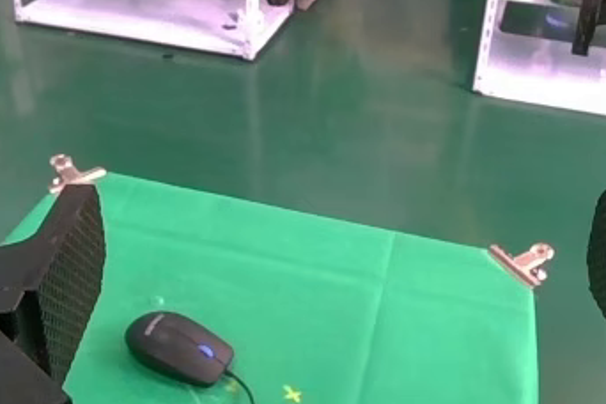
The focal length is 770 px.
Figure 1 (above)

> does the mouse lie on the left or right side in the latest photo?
left
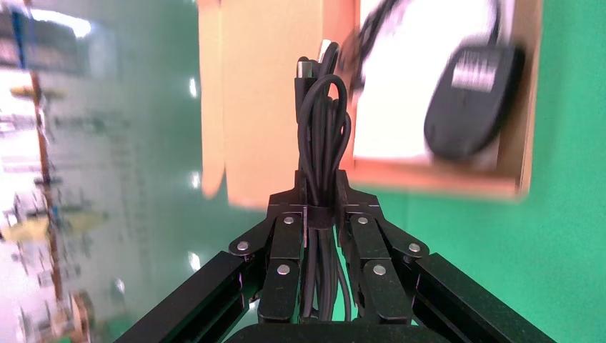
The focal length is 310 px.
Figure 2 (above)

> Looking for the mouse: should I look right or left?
right
